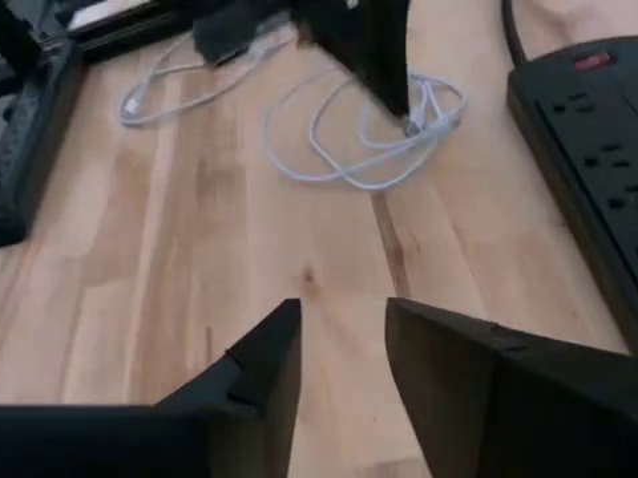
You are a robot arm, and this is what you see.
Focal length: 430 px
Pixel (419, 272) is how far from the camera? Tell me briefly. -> I'd estimate 10.2 inches.
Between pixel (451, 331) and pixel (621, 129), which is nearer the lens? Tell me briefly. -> Pixel (451, 331), it seems.
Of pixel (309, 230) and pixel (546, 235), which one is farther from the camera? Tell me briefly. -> Farther: pixel (309, 230)
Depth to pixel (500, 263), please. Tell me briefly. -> The camera is 9.9 inches from pixel (500, 263).
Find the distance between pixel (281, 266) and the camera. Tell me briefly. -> Maybe 11.3 inches.
